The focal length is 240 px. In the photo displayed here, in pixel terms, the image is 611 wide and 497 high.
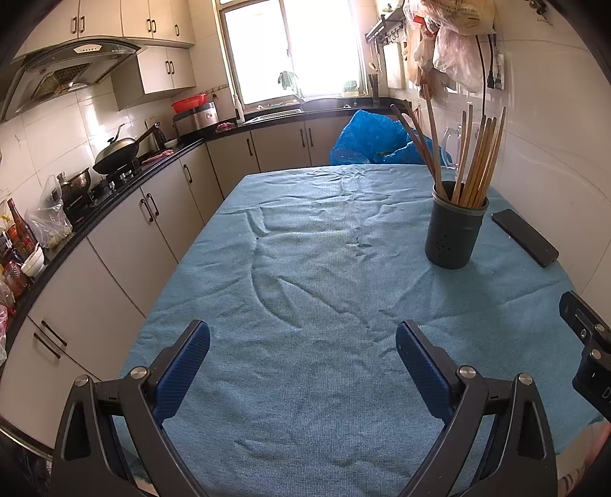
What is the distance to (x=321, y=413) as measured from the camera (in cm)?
17.6

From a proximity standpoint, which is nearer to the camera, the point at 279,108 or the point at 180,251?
the point at 180,251

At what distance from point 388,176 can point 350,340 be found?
0.453 m

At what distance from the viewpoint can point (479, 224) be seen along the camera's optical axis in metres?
0.238

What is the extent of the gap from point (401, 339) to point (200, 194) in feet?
5.254

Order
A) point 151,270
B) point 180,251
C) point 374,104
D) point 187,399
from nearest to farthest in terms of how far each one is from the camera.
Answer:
point 187,399 → point 151,270 → point 180,251 → point 374,104

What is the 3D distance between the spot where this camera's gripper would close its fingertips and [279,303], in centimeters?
16.2

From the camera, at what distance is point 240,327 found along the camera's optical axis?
26.6cm

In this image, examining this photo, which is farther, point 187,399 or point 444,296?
point 444,296

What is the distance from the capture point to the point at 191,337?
0.092m

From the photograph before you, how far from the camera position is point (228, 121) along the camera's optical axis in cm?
178.2

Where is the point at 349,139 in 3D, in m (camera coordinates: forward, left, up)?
(0.775, -0.172, 0.426)

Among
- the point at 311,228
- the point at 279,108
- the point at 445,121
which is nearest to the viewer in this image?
the point at 311,228

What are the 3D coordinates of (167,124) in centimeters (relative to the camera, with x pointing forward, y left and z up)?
(163.9, 124.3, 120.1)

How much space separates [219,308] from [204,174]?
146.8 centimetres

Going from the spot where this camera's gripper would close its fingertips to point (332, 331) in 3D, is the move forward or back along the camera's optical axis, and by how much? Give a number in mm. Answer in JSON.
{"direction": "forward", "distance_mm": 116}

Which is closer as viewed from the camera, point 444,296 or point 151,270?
point 444,296

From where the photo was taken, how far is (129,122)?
47.60 inches

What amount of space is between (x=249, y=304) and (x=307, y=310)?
77 mm

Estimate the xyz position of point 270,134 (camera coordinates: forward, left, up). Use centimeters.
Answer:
(142.0, 21.5, 81.4)

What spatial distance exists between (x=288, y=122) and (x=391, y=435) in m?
1.599

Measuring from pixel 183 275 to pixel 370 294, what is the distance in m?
0.293

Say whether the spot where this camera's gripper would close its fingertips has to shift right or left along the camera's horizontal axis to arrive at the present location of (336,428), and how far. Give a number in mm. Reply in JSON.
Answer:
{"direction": "right", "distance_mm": 29}

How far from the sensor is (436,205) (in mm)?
261

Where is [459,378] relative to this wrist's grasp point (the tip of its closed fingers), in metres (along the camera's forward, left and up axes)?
(-0.071, -0.054, -0.008)

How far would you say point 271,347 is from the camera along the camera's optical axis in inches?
9.44

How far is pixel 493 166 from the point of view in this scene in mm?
215
